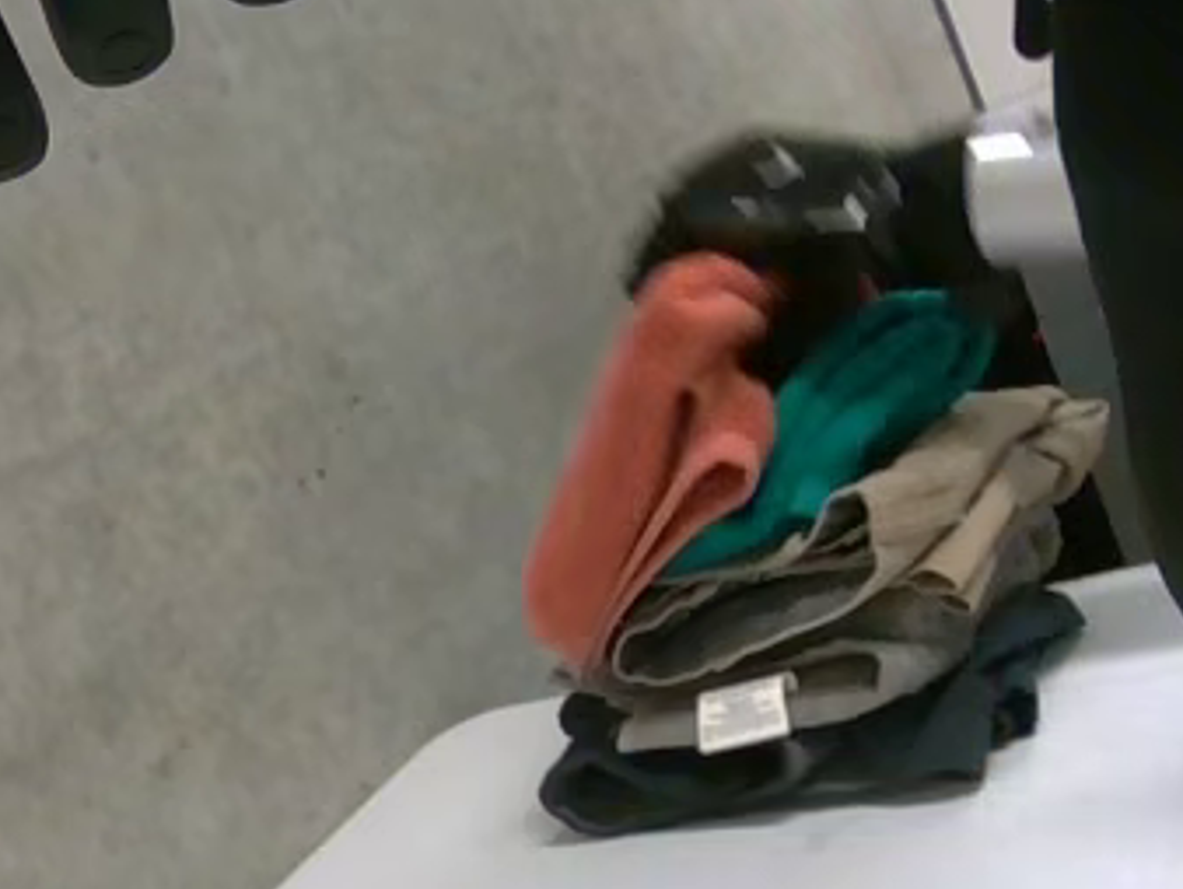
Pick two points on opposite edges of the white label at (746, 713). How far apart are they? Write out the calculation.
True size ≈ 4.1 cm
Opposite edges: (699, 725), (784, 705)
Size in pixels = sqrt((784 - 699)^2 + (725 - 705)^2) = 87 px
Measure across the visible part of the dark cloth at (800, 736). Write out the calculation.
True size ≈ 24.7 cm
Opposite edges: (540, 797), (1034, 682)
Size in pixels = sqrt((1034 - 540)^2 + (797 - 682)^2) = 507 px
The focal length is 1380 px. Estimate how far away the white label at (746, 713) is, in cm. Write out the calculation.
Distance from the camera = focal length * true size / size in pixels = 1380 * 4.1 / 87 = 65.0 cm
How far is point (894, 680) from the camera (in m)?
0.600
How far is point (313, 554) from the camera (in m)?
0.960
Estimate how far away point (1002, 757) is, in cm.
60.8
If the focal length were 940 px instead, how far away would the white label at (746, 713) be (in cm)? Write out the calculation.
Distance from the camera = focal length * true size / size in pixels = 940 * 4.1 / 87 = 44.3 cm
